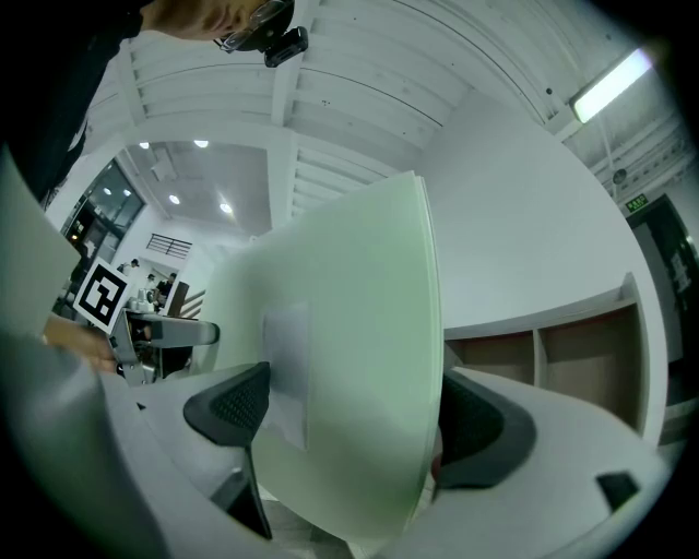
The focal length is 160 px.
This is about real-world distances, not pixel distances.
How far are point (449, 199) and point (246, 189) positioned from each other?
2.25m

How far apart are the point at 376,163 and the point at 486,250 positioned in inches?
63.01

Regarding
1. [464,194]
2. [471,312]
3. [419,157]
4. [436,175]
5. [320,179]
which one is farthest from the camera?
[320,179]

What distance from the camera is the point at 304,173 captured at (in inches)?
72.61

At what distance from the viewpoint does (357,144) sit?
126.2 centimetres

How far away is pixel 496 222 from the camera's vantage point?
0.56 m

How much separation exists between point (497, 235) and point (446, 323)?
0.46 m

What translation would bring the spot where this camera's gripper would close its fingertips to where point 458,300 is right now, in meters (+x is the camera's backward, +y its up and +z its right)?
(-0.582, -0.048, 0.510)

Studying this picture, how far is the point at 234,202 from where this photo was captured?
6.453 feet

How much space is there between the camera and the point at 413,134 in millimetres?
1243

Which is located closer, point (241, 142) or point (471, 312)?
point (471, 312)

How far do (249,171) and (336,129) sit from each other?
3.547 feet

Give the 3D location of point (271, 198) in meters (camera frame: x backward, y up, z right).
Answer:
(-1.918, 1.063, -1.034)

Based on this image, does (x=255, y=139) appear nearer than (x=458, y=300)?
No

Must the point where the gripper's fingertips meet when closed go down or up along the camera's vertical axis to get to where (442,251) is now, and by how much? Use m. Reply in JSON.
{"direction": "up", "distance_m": 0.210}

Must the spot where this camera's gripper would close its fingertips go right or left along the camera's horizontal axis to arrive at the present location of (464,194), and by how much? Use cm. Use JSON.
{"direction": "right", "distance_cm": 64.9}

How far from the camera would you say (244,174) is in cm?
153.3

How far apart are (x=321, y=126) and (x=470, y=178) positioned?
1336mm

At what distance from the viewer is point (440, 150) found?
3.322ft

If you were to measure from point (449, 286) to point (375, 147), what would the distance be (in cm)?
136.6

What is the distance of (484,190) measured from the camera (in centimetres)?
63.5

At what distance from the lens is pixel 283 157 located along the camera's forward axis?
4.510ft

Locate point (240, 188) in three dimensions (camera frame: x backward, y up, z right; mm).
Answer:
(-1736, 1168, -1406)

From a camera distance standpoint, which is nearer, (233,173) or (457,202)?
(457,202)

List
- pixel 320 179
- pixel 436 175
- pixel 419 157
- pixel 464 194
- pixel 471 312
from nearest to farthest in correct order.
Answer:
pixel 471 312 < pixel 464 194 < pixel 436 175 < pixel 419 157 < pixel 320 179

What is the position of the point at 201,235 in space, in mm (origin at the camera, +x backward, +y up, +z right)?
(-2685, 913, -3091)

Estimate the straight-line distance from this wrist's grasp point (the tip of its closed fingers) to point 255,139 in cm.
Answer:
192.8
